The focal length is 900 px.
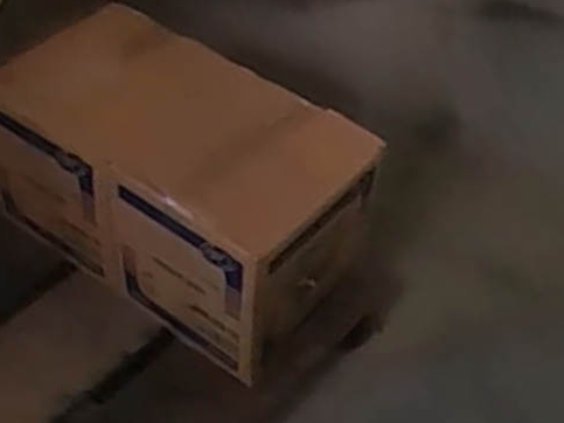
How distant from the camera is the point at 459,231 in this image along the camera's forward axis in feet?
6.500

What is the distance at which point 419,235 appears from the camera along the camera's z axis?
1.994 m

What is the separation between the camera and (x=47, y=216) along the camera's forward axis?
1.497 metres

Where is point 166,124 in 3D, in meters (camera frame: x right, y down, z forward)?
(-0.186, -0.140, 1.450)

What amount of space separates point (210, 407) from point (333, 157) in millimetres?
431

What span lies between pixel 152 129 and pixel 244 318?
354mm

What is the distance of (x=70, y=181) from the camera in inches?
54.90

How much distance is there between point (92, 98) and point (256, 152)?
0.924 feet

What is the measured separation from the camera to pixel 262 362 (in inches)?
55.62

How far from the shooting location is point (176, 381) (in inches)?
56.23

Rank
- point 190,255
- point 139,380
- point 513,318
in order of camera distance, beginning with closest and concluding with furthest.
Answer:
point 190,255
point 139,380
point 513,318

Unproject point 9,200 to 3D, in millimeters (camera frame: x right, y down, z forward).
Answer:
(-476, -20, 1589)

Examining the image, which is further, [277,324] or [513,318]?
[513,318]

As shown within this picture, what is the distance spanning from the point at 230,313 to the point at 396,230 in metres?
0.774

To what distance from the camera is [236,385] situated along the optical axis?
142.2cm

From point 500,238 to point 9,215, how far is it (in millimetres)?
1013

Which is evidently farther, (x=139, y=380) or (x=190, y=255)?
(x=139, y=380)

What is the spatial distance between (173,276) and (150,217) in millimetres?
117

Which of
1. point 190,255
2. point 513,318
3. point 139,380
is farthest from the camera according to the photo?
point 513,318

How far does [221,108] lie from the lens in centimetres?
144.2

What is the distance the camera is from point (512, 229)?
1.946 meters

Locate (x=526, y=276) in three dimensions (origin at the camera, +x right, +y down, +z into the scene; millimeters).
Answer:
(519, 138, 1919)

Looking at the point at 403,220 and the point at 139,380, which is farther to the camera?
the point at 403,220
